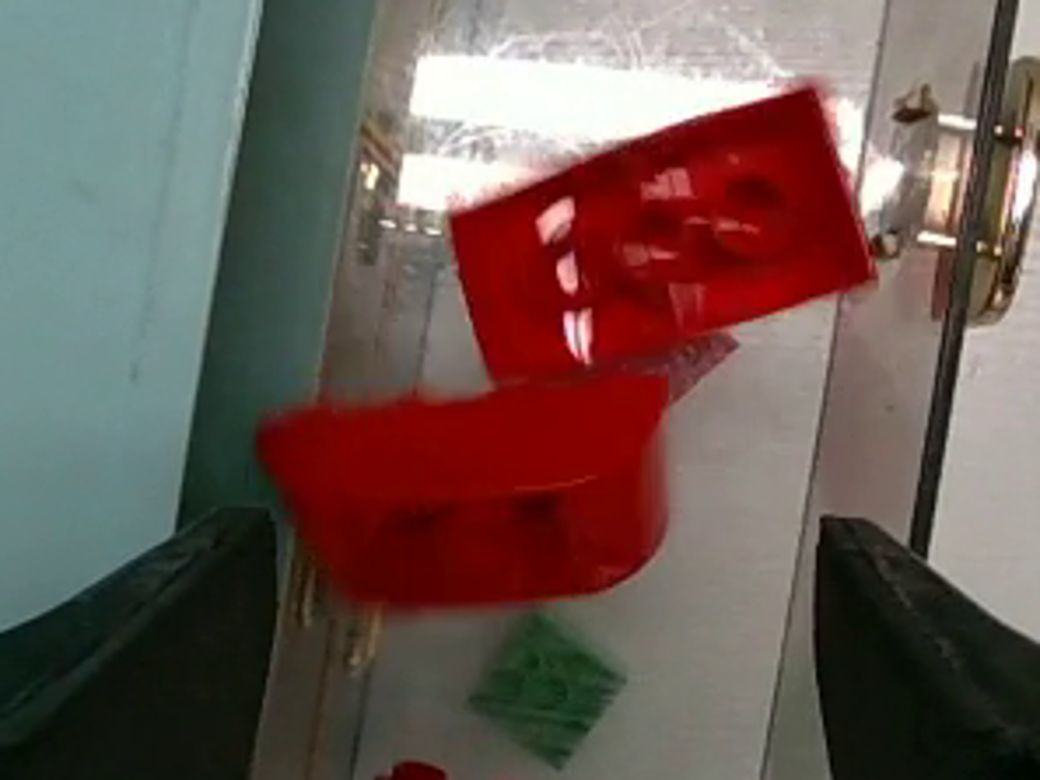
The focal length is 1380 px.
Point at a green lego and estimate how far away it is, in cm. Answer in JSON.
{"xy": [548, 690], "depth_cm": 39.5}
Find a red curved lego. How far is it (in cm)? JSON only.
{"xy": [695, 229], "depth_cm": 21.0}
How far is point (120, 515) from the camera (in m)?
0.164
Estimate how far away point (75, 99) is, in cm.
16.4
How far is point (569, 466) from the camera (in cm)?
17.5
